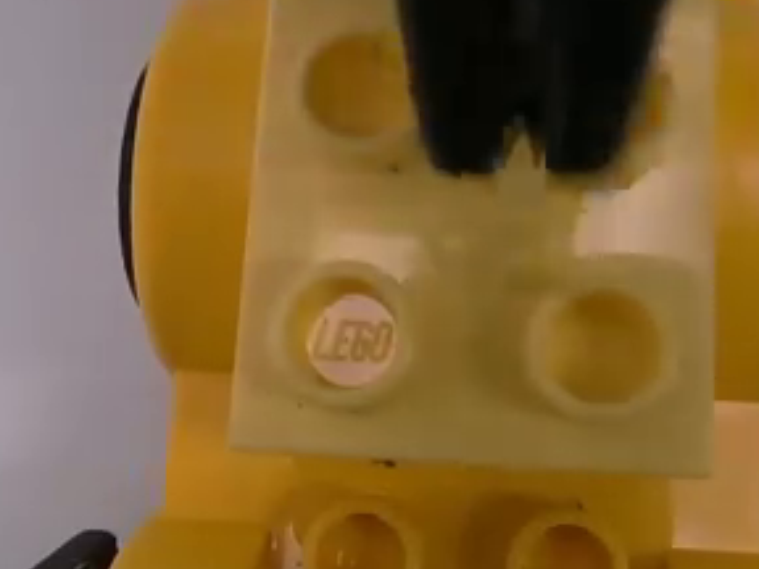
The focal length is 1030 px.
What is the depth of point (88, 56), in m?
0.117
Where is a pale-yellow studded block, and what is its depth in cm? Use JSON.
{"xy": [473, 346], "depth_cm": 6.8}
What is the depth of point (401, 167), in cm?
7.0
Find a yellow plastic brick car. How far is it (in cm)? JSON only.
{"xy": [201, 198], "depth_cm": 7.9}
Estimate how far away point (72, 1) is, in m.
0.118
